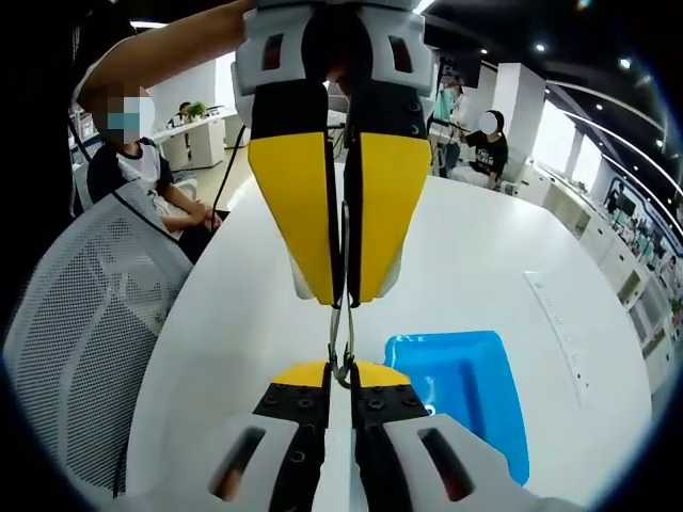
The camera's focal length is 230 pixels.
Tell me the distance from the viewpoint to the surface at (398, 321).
Approximately 10 inches
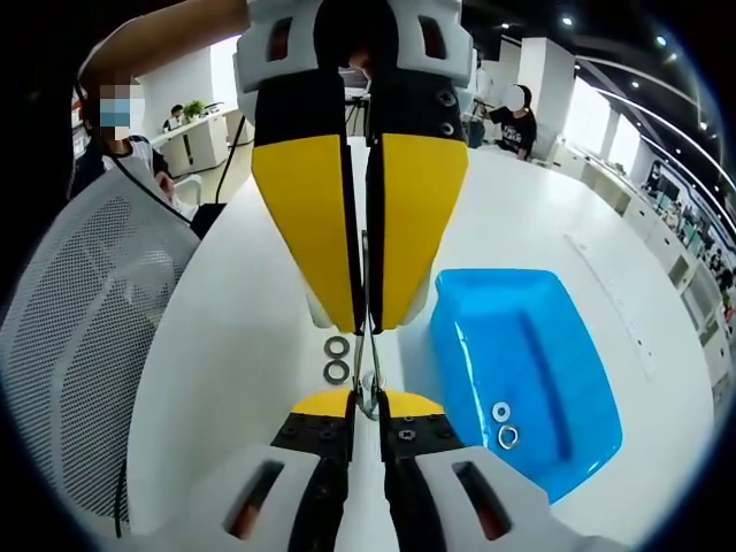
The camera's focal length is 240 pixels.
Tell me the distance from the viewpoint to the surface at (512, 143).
Approximately 61 inches
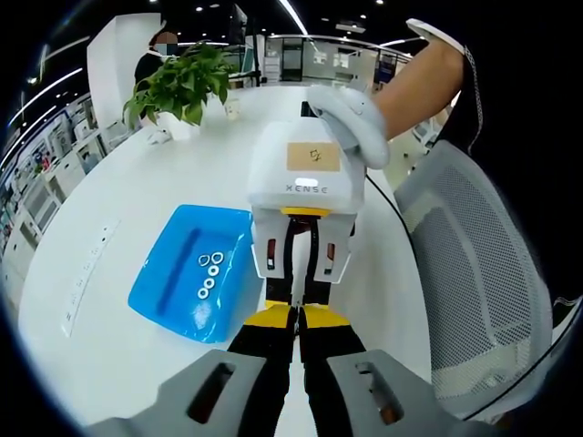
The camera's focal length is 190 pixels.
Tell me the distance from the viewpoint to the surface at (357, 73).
Approximately 162 inches
